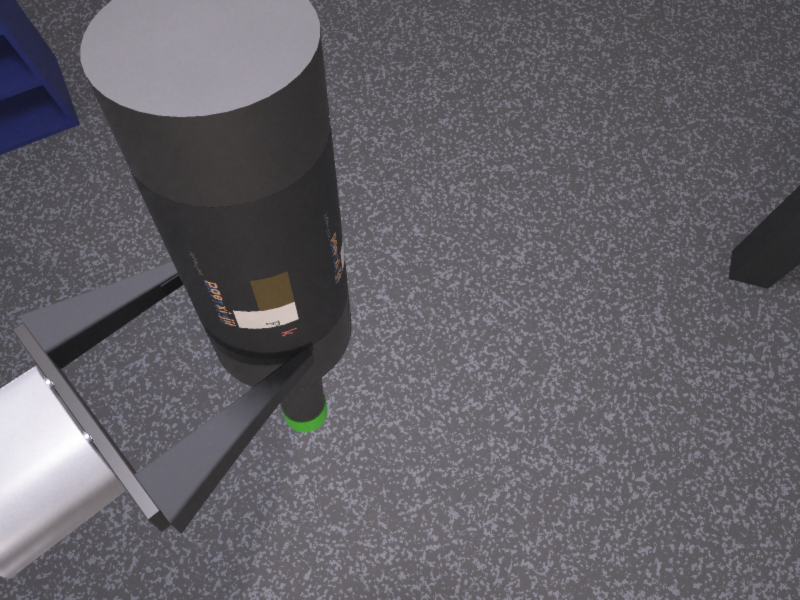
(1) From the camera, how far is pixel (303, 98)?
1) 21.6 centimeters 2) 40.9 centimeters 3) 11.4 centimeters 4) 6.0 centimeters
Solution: 1
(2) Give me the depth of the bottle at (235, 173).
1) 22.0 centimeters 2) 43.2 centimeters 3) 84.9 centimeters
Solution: 1
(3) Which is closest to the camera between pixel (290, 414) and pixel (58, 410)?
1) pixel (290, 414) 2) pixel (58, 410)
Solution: 2
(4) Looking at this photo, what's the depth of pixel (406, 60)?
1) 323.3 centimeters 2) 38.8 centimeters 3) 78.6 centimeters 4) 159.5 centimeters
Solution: 4
